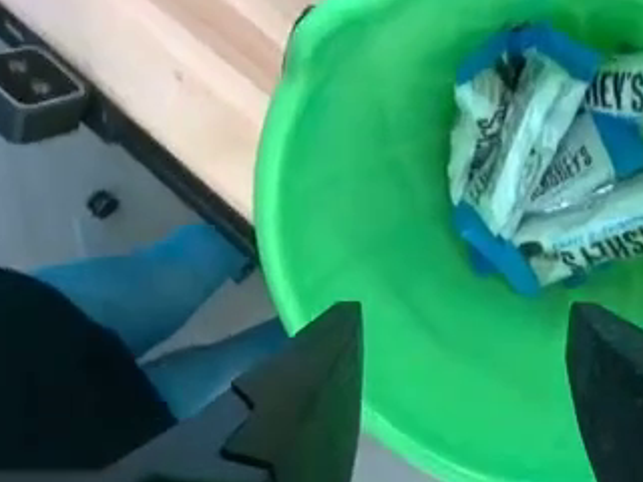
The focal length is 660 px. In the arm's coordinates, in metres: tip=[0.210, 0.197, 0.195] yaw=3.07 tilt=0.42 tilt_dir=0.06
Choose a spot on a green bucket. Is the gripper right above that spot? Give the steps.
Green bucket: at (386, 376)
Where the gripper would land: (622, 122)
Gap right in the picture ≈ -0.058 m
Gap up in the picture ≈ -0.075 m
Picture right, in the arm's axes = (cos(yaw), sin(yaw)) = (cos(3.07), sin(3.07)) = (-0.997, 0.072)
Picture up, in the arm's axes = (-sin(yaw), cos(yaw)) = (-0.072, -0.997)
Move = gap right * picture right + gap up * picture up = -0.058 * (-0.997, 0.072) + (-0.075) * (-0.072, -0.997) = (0.063, 0.071) m
New position = tip + move = (0.210, 0.197) + (0.063, 0.071) = (0.273, 0.268) m
Distance to move = sqrt(0.063^2 + 0.071^2) = 0.095 m
Lined up (within 0.02 m)? 0.095 >= 0.02, so no
